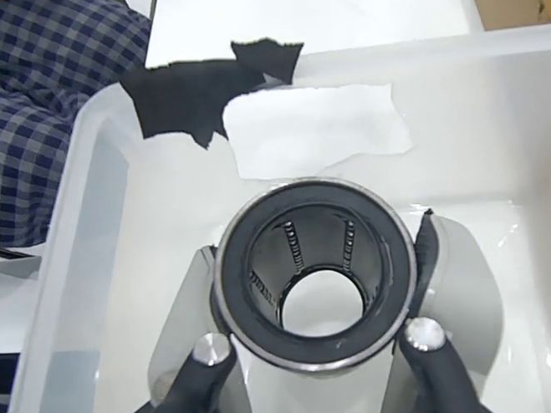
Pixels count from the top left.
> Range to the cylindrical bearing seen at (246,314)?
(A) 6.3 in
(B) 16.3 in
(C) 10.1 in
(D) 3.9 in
D
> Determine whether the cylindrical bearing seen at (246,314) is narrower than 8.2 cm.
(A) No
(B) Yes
B
